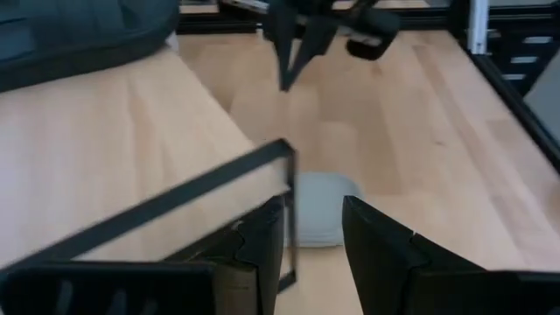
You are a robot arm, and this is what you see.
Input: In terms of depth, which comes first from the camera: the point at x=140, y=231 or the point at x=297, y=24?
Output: The point at x=140, y=231.
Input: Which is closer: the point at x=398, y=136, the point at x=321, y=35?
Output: The point at x=321, y=35.
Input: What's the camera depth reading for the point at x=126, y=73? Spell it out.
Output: Twenty-six centimetres.
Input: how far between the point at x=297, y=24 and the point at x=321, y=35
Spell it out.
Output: Three centimetres.
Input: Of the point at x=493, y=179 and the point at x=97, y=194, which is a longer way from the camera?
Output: The point at x=493, y=179.
